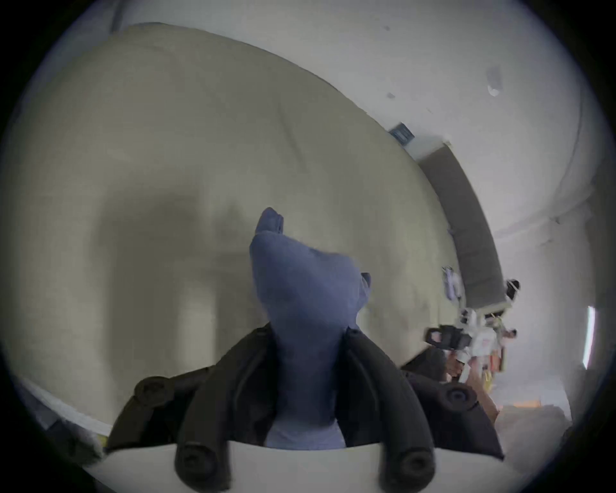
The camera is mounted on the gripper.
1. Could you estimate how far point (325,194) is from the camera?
31.1 cm
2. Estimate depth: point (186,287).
15.4 cm
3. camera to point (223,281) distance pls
17.8 cm
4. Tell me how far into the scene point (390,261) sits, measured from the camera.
38.4 cm
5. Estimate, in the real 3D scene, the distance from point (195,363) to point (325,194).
30.8 cm
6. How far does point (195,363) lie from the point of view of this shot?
13.5 cm
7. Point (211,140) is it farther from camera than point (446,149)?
No
